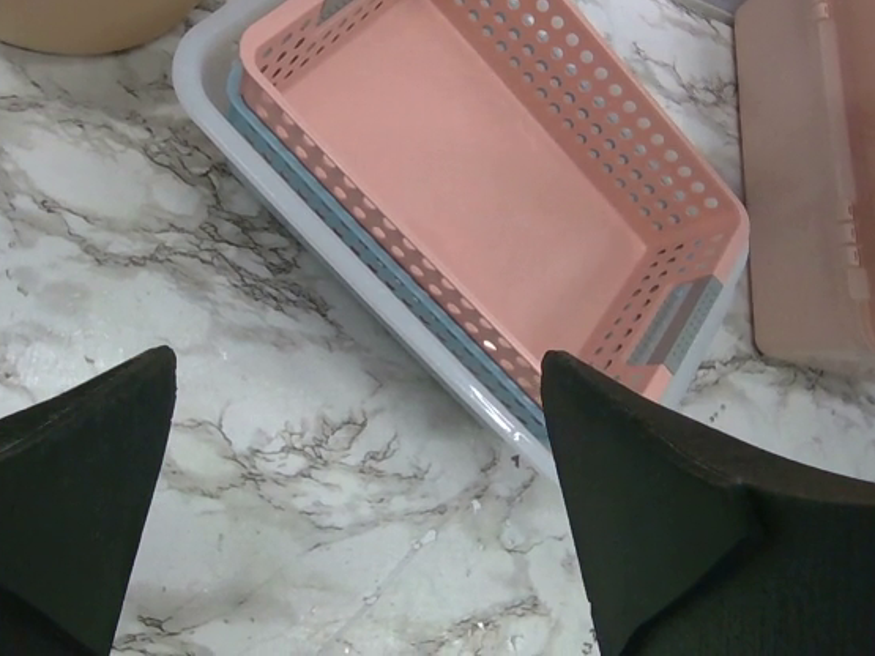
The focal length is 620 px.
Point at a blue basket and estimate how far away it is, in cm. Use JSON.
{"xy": [245, 120], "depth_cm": 32.5}
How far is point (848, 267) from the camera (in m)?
0.494
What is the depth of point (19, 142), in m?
0.370
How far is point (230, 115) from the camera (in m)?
0.325
